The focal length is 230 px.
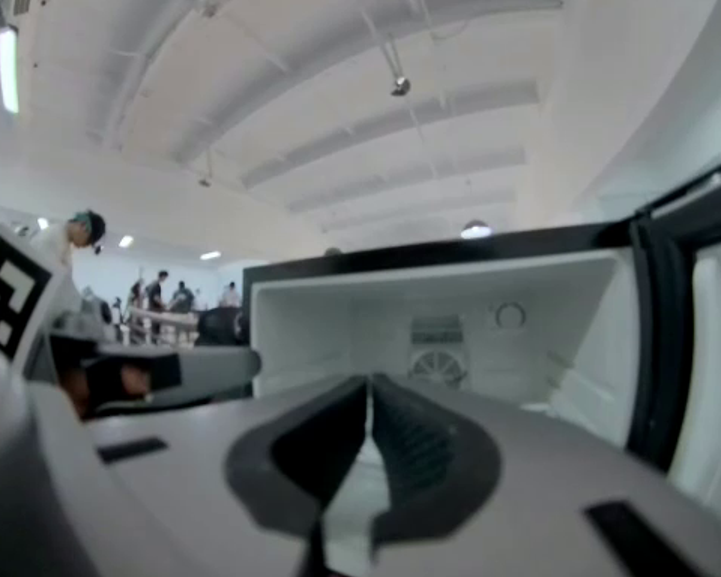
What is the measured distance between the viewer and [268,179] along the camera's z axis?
11.790ft

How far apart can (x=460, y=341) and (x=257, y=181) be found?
4.384 meters

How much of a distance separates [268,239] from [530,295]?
5.104 meters

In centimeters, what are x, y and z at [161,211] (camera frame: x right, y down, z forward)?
(-356.3, -129.6, 312.8)

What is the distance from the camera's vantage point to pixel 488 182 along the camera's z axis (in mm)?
3361

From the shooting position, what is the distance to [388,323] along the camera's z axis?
391 millimetres

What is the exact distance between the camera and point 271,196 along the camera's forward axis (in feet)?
13.598

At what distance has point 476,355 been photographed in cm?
32.4

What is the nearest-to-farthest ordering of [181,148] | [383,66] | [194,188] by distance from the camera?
[383,66] < [181,148] < [194,188]

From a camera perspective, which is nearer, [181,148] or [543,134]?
[543,134]

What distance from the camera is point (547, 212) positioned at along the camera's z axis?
9.632 feet

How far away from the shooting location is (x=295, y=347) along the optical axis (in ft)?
0.999

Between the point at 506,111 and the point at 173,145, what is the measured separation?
4.919m

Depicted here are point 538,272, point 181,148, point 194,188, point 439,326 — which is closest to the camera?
point 538,272

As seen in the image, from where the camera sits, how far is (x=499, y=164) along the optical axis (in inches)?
120.05

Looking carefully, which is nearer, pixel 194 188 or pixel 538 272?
pixel 538 272

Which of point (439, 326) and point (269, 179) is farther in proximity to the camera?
point (269, 179)

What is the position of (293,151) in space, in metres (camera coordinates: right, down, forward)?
(-1.066, -2.135, 3.086)

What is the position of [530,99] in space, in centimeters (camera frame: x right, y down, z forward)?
(224.1, -242.6, 191.1)

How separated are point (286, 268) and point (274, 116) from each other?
3257 mm

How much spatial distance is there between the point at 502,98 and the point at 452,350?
3.467m

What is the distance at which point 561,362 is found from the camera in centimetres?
21.7

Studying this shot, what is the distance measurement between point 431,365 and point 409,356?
42mm
